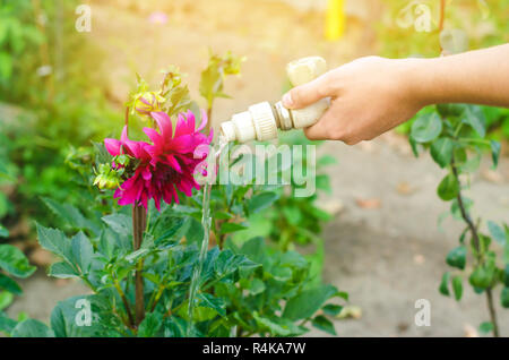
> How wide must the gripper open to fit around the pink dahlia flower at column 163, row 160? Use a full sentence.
The real width of the pink dahlia flower at column 163, row 160 is roughly 10.8 centimeters.
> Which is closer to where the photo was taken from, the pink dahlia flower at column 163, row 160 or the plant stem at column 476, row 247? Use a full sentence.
Weighing the pink dahlia flower at column 163, row 160 against the plant stem at column 476, row 247 for camera distance, the nearer is the pink dahlia flower.
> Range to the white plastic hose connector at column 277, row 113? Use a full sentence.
In camera coordinates, the white plastic hose connector at column 277, row 113 has a depth of 82.8 centimeters.
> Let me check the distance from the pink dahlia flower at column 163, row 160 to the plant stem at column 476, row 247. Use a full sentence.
Between the pink dahlia flower at column 163, row 160 and the plant stem at column 476, row 247, the distance is 51.3 centimeters.
